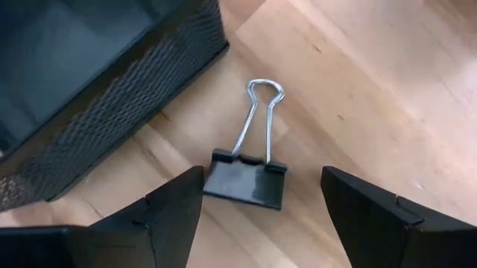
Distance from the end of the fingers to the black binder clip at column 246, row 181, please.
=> 10 mm
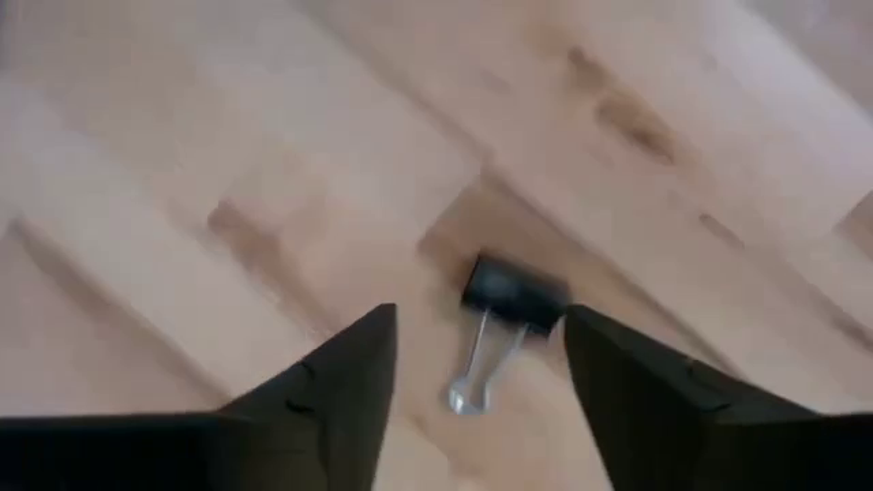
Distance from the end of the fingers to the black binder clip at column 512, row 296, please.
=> 44 mm
